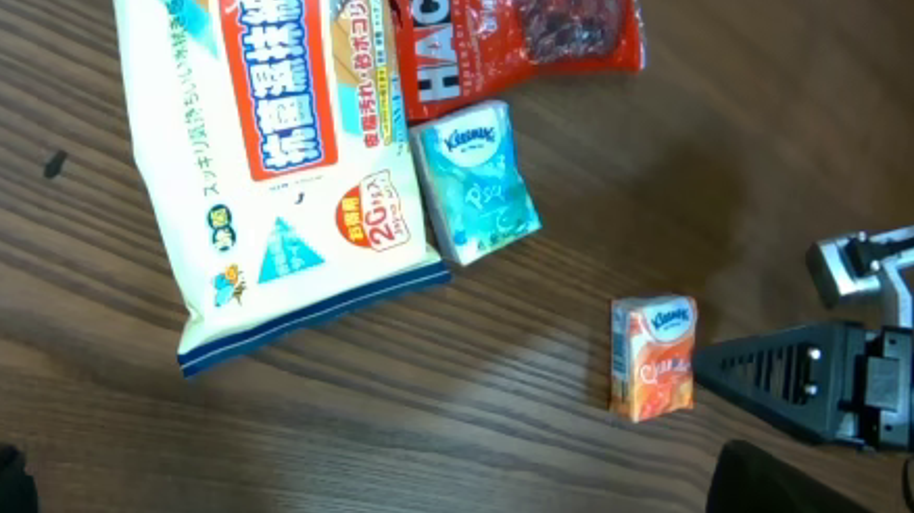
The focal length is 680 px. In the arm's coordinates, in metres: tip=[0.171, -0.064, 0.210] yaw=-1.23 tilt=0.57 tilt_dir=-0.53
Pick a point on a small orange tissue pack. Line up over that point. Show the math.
Small orange tissue pack: at (654, 359)
Going straight down, the gripper lands at: (143, 267)
Offset right in the image ≈ 0.296 m
Offset up in the image ≈ -0.070 m
Image right, in the arm's axes = (cos(yaw), sin(yaw)) = (cos(-1.23), sin(-1.23)) = (0.334, -0.942)
Image up, in the arm's axes = (-sin(yaw), cos(yaw)) = (0.942, 0.334)
Move = offset right · image right + offset up · image up = 0.296 · (0.334, -0.942) + (-0.070) · (0.942, 0.334) = (0.033, -0.302) m
Target = tip + move = (0.171, -0.064) + (0.033, -0.302) = (0.204, -0.366) m
Length of the move = √(0.033² + (-0.302)²) = 0.304 m
Already lined up (within 0.02 m)? 0.304 ≥ 0.02, so no
